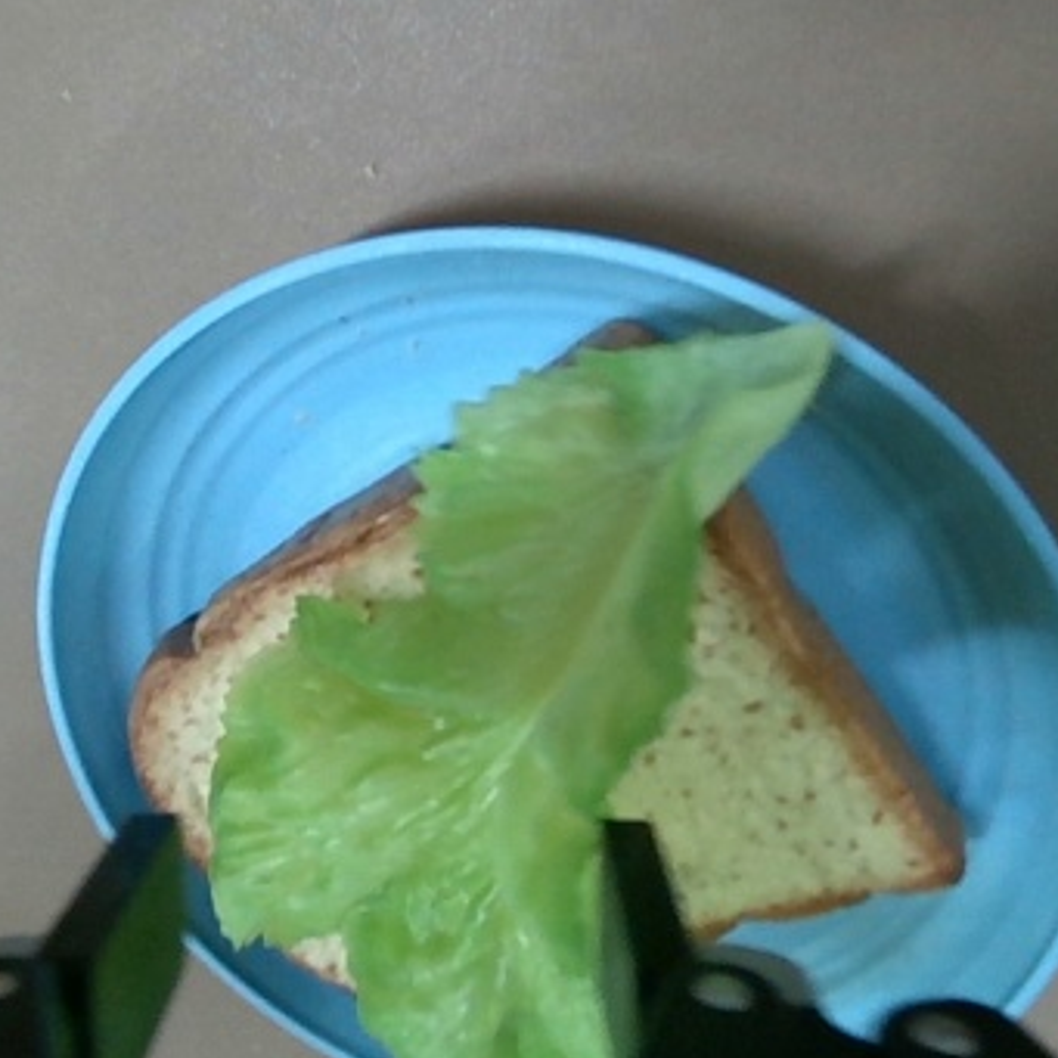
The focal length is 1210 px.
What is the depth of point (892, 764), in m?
0.209
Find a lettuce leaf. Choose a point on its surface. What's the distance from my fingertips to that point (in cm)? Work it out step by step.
Where the fingertips would meet: at (396, 882), depth ≈ 16.4 cm
Lettuce leaf: at (423, 749), depth ≈ 18.2 cm
Forward = object depth − fingertip depth = 18.2 − 16.4 = 1.8 cm
Right of the fingertips ≈ 0.3 cm
Down from the fingertips ≈ -1.4 cm
Distance = √(forward² + right² + down²) = √(1.8² + 0.3² + (-1.4)²) = 2.3 cm
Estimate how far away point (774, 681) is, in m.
0.206
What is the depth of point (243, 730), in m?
0.197
